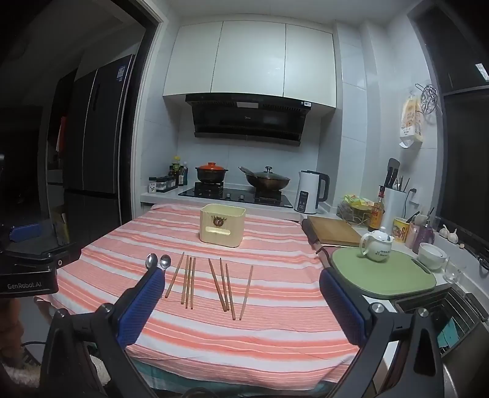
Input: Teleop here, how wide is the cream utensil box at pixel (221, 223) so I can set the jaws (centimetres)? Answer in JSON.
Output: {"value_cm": 16.8}
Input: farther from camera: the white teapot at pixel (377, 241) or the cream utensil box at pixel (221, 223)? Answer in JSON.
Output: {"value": "cream utensil box"}
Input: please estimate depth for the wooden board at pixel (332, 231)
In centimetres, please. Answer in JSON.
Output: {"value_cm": 72.5}
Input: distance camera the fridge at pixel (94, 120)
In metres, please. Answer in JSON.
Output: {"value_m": 0.967}
